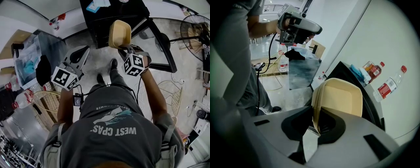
is the surface at (x=279, y=108) behind the surface at (x=292, y=108) depth-wise
Yes or no?
No
In this photo, does the surface at (x=299, y=102) lie less than 200 centimetres from the point the shot was taken from? Yes or no?
Yes
Tell me the distance from the camera to the surface at (x=293, y=102). Measure in cm. Round it. Spell it out.
One hundred centimetres
Straight-line distance, the surface at (x=289, y=77) to the surface at (x=284, y=85)? Measure in cm. Round it. Spell it out.
Forty-eight centimetres
Which is further into the scene, the surface at (x=284, y=85) or the surface at (x=323, y=62)?
The surface at (x=284, y=85)
Give an estimate of the distance between the surface at (x=279, y=108) and the surface at (x=299, y=102). Measure in cm. Round it. Spell it out.
Forty-three centimetres
how far is it the surface at (x=292, y=108) to the surface at (x=293, y=102)
Measure in cm. Round it. Spell it out.
Fifteen centimetres
Say the depth of the surface at (x=289, y=77). Measure in cm. Round it. Spell it out.
Eighty-one centimetres
